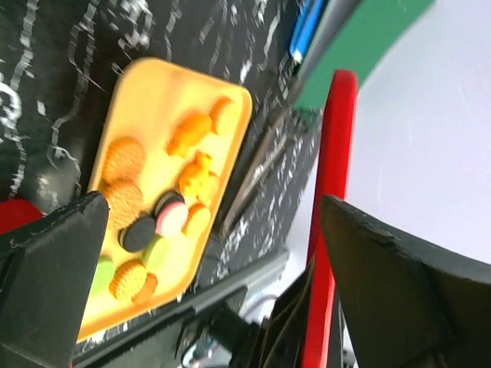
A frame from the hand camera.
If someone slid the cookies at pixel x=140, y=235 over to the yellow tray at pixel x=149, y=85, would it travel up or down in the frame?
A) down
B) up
B) up
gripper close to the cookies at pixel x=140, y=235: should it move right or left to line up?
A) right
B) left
B) left
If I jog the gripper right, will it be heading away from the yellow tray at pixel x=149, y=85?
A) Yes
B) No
A) Yes
